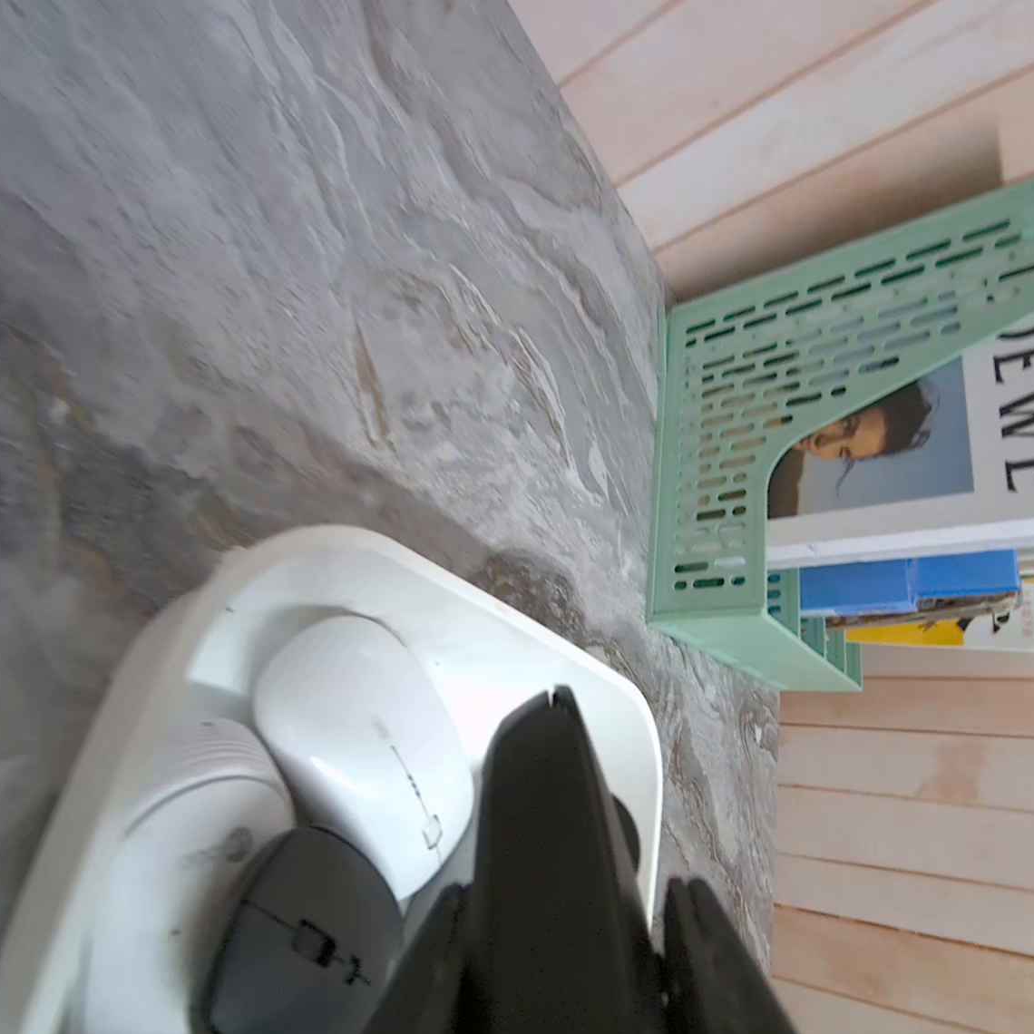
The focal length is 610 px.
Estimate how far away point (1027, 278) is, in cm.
37.1
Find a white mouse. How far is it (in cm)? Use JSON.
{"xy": [356, 727], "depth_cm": 21.8}
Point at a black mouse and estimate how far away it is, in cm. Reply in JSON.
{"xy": [313, 927], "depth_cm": 17.6}
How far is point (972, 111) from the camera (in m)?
0.392
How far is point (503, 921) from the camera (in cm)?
8.0
